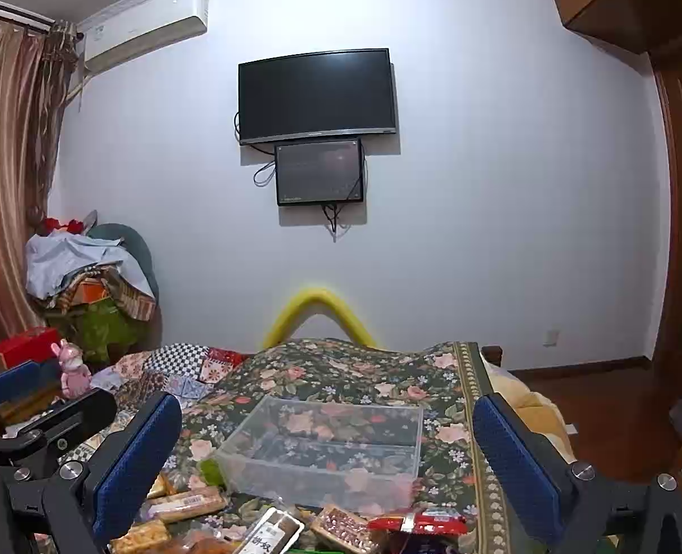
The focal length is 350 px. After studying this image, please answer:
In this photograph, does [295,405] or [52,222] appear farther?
[52,222]

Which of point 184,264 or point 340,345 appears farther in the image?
point 184,264

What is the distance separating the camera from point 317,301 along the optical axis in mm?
1669

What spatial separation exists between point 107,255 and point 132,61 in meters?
1.200

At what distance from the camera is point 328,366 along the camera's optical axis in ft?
2.562

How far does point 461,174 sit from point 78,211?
2190 millimetres

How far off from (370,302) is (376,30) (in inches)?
53.92

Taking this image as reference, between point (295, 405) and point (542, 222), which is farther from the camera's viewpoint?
point (542, 222)

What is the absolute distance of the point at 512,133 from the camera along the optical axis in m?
1.452

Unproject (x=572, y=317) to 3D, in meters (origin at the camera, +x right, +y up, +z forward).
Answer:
(1.277, -0.198, 1.600)

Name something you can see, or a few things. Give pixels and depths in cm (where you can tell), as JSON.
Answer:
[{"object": "clear plastic bin", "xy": [330, 457]}, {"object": "tall biscuit tube", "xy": [260, 547], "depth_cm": 25.6}, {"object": "nut bar", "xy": [350, 530], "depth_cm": 27.2}]

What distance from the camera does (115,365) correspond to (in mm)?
1093

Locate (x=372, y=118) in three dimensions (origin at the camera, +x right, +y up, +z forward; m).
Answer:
(0.146, 0.708, 1.437)

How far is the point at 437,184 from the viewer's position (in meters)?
1.533

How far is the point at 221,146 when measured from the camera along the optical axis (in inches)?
62.10

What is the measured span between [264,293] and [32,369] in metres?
1.522

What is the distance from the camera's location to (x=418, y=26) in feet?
4.533

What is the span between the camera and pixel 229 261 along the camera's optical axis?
1676 mm
